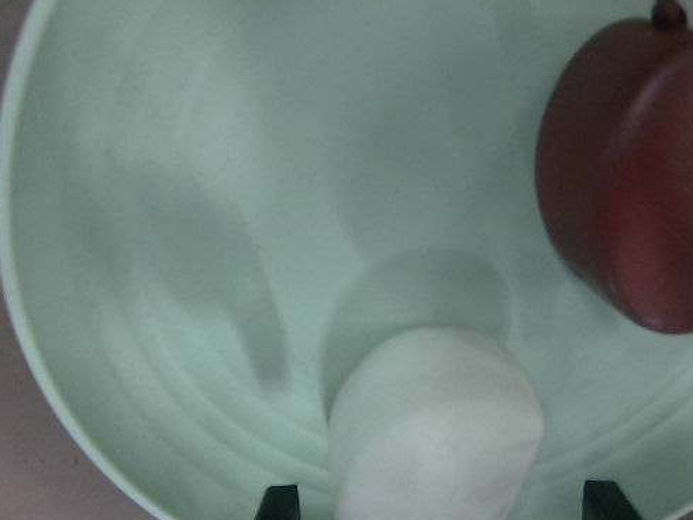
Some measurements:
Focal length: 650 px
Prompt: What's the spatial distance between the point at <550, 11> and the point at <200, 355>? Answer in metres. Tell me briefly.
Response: Somewhere around 0.111 m.

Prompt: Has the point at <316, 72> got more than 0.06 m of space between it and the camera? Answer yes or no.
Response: Yes.

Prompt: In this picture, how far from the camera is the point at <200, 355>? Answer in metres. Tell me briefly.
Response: The point at <200, 355> sits about 0.161 m away.

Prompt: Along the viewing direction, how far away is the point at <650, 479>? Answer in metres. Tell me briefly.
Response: Around 0.182 m.

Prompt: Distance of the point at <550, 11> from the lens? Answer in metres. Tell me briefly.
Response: Roughly 0.136 m.

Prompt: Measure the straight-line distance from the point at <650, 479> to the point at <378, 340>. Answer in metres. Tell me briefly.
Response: It's about 0.091 m.

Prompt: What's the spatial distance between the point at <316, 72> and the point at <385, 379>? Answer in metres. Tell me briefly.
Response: Looks like 0.070 m.

